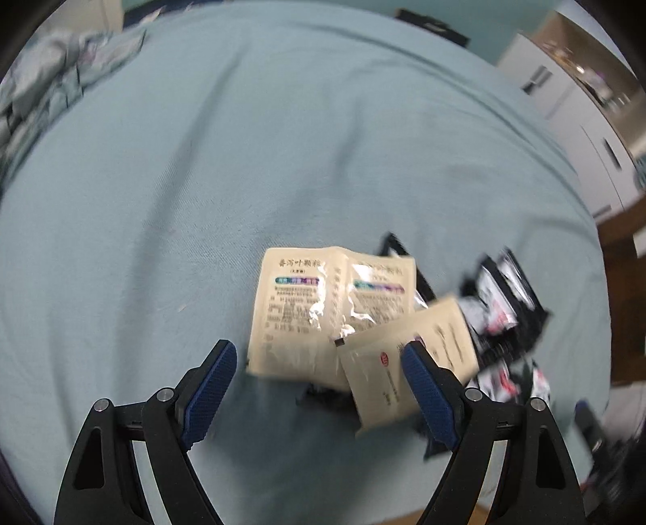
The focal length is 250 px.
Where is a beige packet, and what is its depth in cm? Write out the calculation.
Location: (313, 298)
Endpoints: (321, 384), (342, 248)
Size in pixels = √((342 - 321)² + (384 - 248)²) = 138 px
Actual size ≈ 7.3 cm
Distance = focal length · actual size / size in pixels = 250 · 7.3 / 138 = 13.2 cm
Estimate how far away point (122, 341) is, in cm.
12.0
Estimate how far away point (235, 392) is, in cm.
12.8
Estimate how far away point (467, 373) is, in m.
0.112
